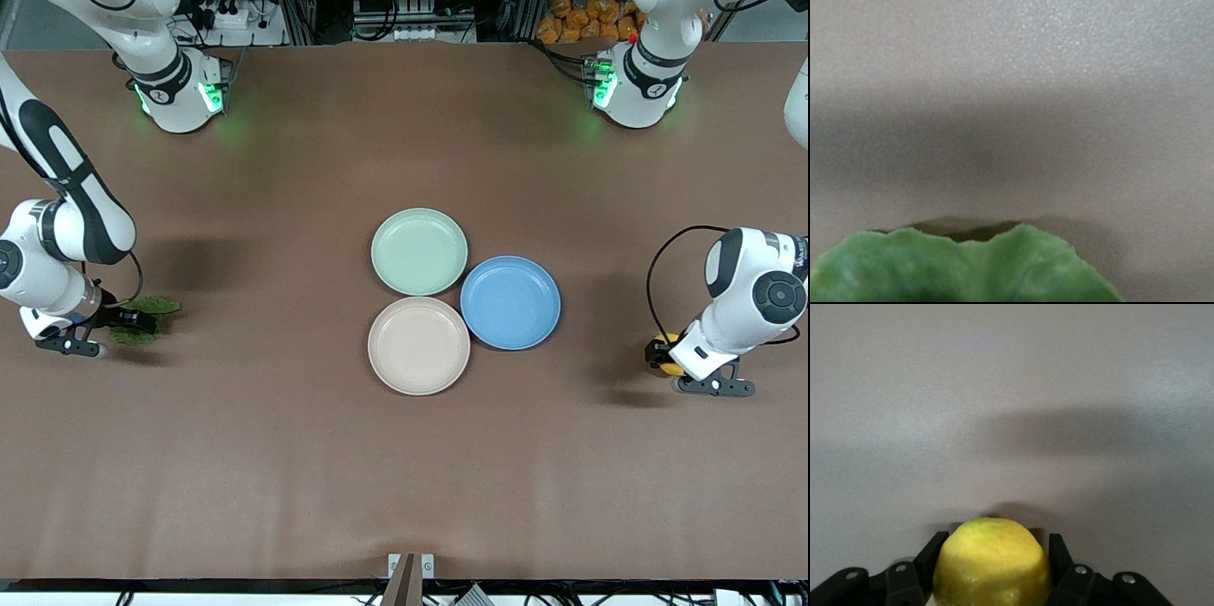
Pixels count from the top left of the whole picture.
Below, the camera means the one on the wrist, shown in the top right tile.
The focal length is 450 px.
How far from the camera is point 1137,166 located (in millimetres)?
140

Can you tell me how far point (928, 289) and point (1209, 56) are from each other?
0.11 m

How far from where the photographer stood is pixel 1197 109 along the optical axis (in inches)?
5.43

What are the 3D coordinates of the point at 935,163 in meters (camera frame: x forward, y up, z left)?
(0.139, -0.004, 0.023)

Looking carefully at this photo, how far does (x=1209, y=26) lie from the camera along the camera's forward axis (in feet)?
0.44

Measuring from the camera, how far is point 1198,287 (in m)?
0.15

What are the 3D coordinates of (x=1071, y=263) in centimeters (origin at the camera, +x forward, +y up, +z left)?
(13.4, -3.3, -1.8)

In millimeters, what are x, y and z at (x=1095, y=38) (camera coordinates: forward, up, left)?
(134, 33, -25)

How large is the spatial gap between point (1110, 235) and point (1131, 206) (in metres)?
0.01

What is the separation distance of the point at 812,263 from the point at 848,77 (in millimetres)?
63

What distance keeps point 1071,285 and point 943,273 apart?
0.04 m

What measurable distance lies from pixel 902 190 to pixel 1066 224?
53 millimetres

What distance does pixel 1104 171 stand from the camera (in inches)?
5.52

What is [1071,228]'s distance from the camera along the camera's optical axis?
14.4cm

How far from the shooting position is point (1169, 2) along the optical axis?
0.13 m

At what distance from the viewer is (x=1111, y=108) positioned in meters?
0.14

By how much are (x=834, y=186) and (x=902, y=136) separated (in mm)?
27

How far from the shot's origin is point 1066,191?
14.1 cm
